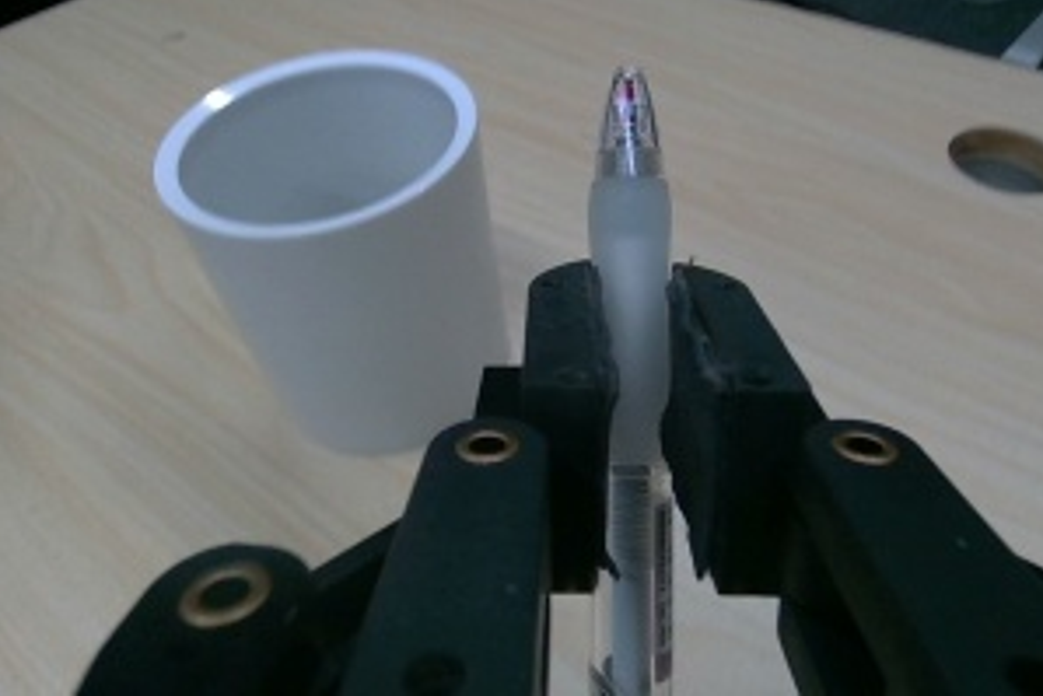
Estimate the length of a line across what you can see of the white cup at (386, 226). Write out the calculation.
Actual span ≈ 7.7 cm
Endpoints: (235, 317), (481, 169)
Apparent span = √((481 − 235)² + (317 − 169)²) = 287 px
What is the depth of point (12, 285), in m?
0.310
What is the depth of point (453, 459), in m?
0.068
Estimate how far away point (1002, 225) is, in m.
0.305
